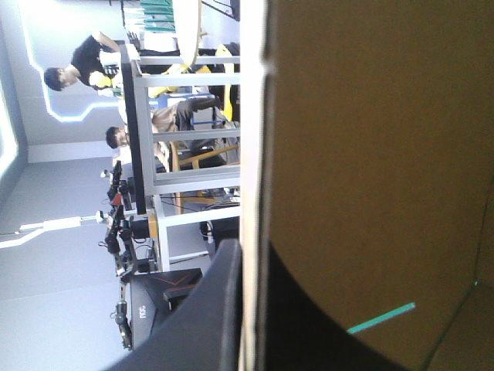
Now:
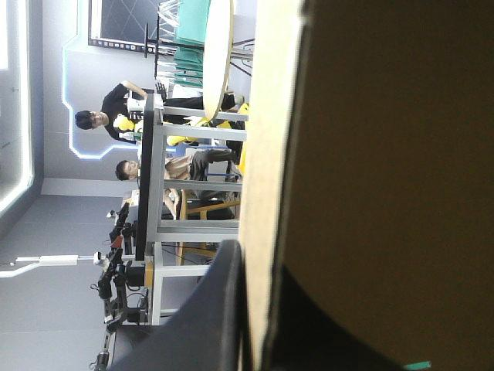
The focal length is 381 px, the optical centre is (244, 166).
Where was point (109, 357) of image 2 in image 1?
[128, 305]
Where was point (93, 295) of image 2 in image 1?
[102, 252]
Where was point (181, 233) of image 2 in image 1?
[176, 183]
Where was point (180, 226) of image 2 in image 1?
[174, 177]
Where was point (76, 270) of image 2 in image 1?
[80, 230]
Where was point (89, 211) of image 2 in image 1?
[81, 173]
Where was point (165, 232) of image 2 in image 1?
[161, 184]
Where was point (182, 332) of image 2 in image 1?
on the gripper
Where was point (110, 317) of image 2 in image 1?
[122, 269]
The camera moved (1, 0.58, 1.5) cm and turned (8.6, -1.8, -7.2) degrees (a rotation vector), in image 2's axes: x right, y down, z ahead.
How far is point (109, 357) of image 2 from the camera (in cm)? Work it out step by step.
Same point in image 1: (128, 305)
Lens distortion: small
With the camera's turn undone = (128, 305) rotated by (-8.6, 1.8, 7.2) degrees = (113, 356)
Disparity in x = 113 - 109 = 4 px, too small to triangulate
Depth: about 189.7 cm
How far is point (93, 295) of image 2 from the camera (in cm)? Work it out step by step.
Same point in image 1: (102, 252)
Lens distortion: small
With the camera's turn undone = (102, 252) rotated by (-8.6, 1.8, 7.2) degrees = (96, 294)
Disparity in x = 96 - 93 = 3 px, too small to triangulate
Depth: about 343.0 cm
